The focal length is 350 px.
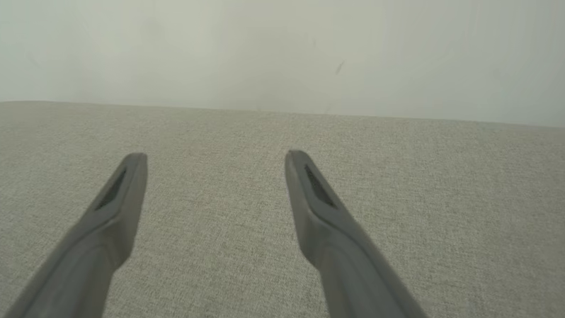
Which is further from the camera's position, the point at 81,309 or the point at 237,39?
the point at 237,39

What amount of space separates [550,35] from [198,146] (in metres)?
0.401

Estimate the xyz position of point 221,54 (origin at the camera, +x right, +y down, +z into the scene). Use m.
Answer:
(-0.090, -0.157, 0.506)

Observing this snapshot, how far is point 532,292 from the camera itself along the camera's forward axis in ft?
0.561

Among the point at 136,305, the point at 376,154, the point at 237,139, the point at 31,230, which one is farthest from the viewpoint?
the point at 237,139

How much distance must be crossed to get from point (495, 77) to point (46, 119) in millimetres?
542

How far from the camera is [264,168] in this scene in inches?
10.33

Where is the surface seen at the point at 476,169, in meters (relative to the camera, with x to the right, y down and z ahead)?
(0.130, 0.007, 0.256)

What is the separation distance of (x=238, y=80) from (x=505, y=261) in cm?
41.6

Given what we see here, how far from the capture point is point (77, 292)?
0.061 m

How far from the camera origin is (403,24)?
0.436 meters

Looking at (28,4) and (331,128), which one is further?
(28,4)

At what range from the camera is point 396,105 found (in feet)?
1.598

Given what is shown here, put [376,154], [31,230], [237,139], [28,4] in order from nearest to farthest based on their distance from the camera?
[31,230] → [376,154] → [237,139] → [28,4]

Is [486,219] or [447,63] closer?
[486,219]

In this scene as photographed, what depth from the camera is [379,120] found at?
34.4cm

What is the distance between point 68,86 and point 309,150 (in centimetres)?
55.3

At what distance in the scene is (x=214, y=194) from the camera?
0.237m

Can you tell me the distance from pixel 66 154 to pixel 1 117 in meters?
0.207

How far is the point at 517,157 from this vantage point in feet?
0.882

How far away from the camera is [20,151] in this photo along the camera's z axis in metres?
0.307

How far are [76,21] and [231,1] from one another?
0.289m

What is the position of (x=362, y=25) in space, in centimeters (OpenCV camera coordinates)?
(9.8, -16.7, 44.6)
